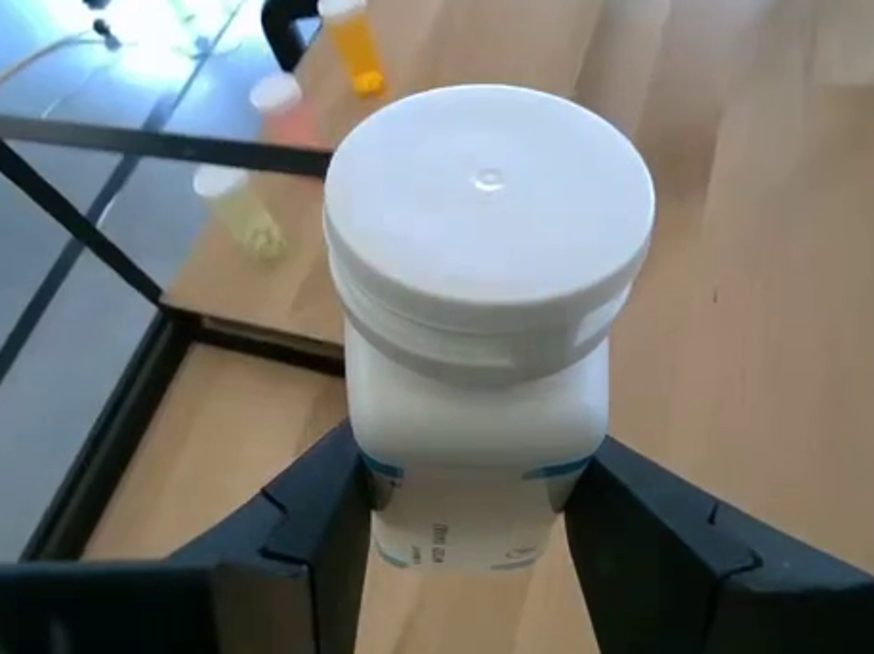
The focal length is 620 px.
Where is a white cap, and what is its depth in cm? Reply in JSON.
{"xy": [275, 94], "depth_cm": 32.9}
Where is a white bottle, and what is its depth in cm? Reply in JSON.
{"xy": [493, 199], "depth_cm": 7.2}
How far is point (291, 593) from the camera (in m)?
0.053
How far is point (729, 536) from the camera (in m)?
0.066
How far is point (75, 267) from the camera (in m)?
1.652
